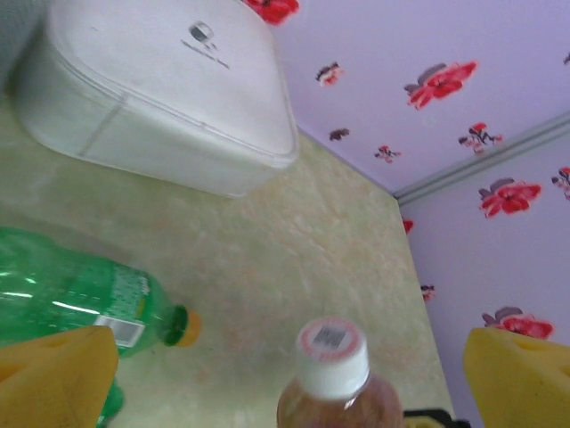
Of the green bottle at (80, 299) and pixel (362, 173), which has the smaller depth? The green bottle at (80, 299).
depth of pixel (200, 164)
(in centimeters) About 33.6cm.
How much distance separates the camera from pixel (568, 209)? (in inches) About 26.4in.
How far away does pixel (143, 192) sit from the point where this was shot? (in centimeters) About 33.4cm.
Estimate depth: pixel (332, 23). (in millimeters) About 487mm.
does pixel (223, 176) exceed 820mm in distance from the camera No.
